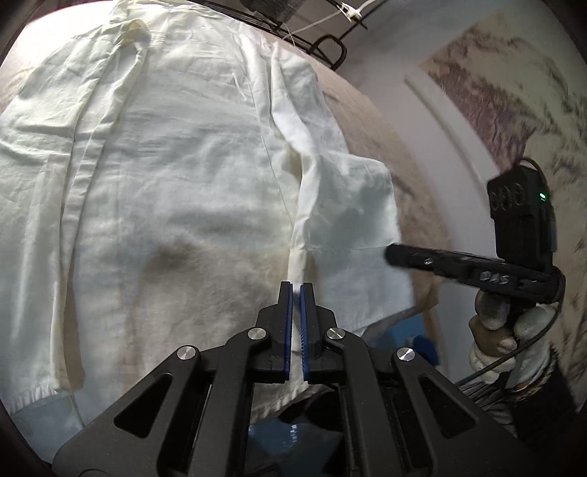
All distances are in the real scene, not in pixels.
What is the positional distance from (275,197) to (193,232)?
6.6 centimetres

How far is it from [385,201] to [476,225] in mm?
988

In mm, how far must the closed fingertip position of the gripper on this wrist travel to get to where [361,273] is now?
67

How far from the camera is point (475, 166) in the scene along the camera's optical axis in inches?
30.90

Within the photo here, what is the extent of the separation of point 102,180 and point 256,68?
22.3cm

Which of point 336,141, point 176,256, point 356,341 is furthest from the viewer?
point 336,141

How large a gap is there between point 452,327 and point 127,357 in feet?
4.292

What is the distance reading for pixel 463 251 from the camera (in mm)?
853

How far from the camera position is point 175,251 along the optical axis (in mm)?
105

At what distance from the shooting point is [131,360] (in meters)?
0.069

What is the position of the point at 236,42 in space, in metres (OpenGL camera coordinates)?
(-0.090, 0.292, -0.248)

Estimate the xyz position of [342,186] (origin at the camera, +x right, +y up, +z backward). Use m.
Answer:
(0.038, 0.036, -0.172)

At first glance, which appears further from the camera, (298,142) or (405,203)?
(405,203)

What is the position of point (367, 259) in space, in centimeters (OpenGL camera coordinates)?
(5.9, -2.2, -17.7)

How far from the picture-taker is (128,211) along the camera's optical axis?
95mm

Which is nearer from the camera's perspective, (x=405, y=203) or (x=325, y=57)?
(x=405, y=203)

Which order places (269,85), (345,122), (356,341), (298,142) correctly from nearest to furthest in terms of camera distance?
(356,341)
(298,142)
(269,85)
(345,122)

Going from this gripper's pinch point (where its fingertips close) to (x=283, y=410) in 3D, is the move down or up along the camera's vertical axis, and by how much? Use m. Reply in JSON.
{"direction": "down", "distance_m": 0.069}

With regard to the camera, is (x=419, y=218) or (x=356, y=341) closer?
(x=356, y=341)

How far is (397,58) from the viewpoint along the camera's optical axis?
102.2cm

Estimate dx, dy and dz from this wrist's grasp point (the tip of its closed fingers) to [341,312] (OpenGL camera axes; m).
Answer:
(0.033, -0.021, -0.019)

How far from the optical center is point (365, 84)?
4.090 feet

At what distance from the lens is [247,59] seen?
228 millimetres

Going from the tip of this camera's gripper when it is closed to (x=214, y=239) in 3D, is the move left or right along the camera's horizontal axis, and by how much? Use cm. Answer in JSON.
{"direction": "left", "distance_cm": 4.4}

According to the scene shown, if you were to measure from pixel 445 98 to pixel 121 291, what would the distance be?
4.510 feet

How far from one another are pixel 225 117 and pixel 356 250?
0.153 m

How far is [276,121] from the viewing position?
19.7 cm
